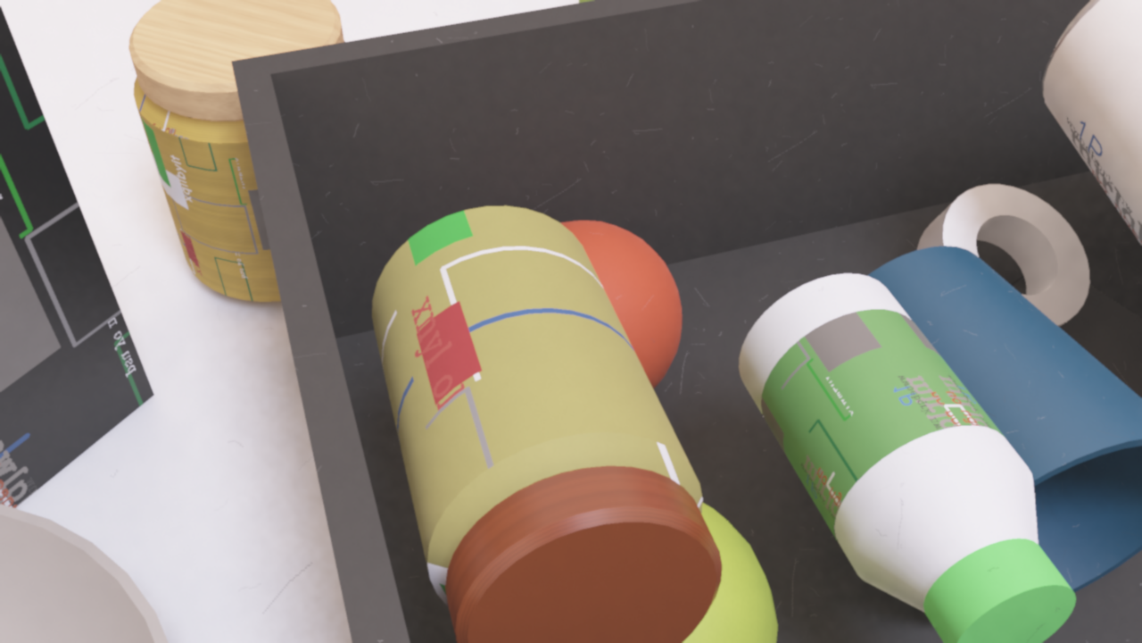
**Question:** Does the bottle at pixel (904, 463) appear closer to the camera than point (1022, 81) in this picture?
**Answer:** Yes.

**Question:** Does point (534, 286) appear closer to the camera than the jar at pixel (536, 441) in this picture?
**Answer:** No.

**Question:** Does point (860, 339) appear closer to the camera than point (563, 1) in this picture?
**Answer:** Yes.

**Question:** Does point (448, 547) appear closer to the camera than point (575, 226) in this picture?
**Answer:** Yes.

**Question:** Tell me the distance from the viewpoint to point (664, 44). (Unit: mm)
**Answer:** About 384mm.

